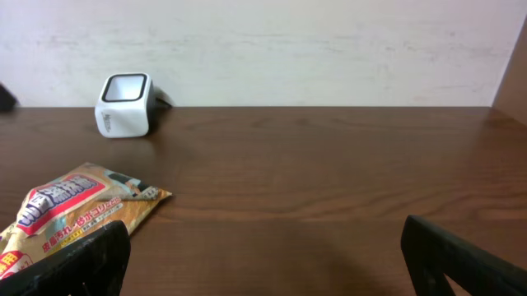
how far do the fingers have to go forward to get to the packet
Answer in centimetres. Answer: Looks like 15.3 centimetres.
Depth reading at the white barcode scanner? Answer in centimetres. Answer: The camera is 45.9 centimetres from the white barcode scanner.
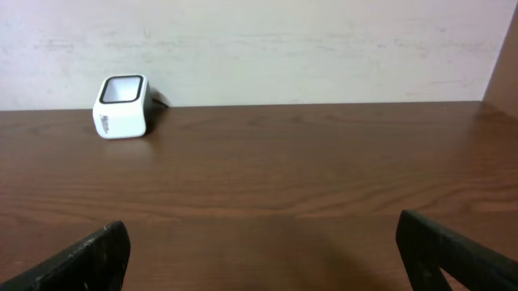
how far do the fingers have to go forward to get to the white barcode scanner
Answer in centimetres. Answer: Looks like 37.4 centimetres.
